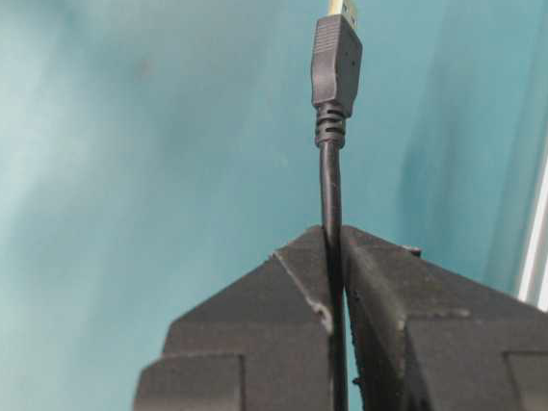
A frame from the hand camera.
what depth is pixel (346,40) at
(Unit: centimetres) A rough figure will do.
It's 16 centimetres away.
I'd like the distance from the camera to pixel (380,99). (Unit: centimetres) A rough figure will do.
It's 24 centimetres away.
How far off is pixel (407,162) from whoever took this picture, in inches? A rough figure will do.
About 9 inches.
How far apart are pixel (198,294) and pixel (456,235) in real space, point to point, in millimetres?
I'd say 92 millimetres.
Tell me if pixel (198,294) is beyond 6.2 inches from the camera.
yes
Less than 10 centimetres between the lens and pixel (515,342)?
yes
